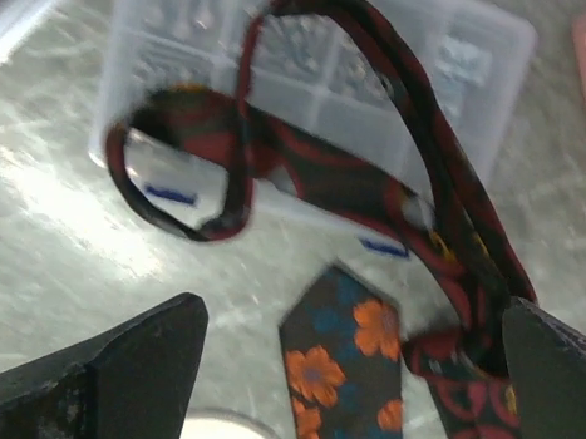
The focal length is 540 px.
The distance between the lens and point x=57, y=213 is 32.6 cm.
Of point x=244, y=97 and point x=75, y=231, the lower depth value goes to point x=244, y=97.
In the real scene, point x=502, y=187 and point x=57, y=213 are separated by 26.7 cm, point to point.
In this image, the depth of point x=580, y=73 is roughly 32.0 cm.
